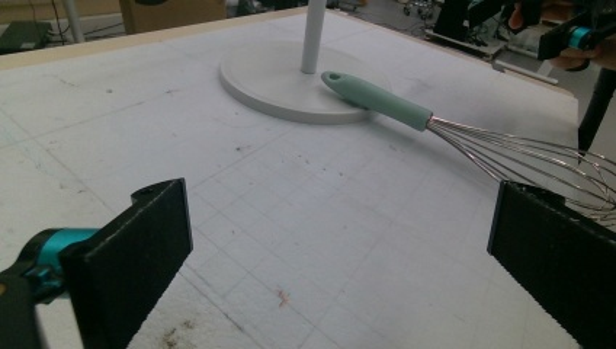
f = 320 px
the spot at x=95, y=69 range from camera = 13.3 in
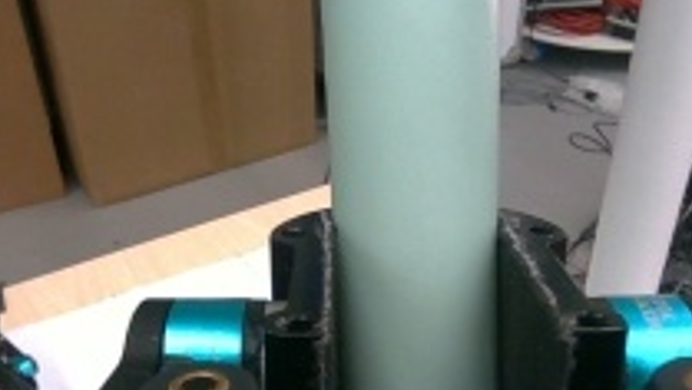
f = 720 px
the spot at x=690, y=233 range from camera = 67.7 in
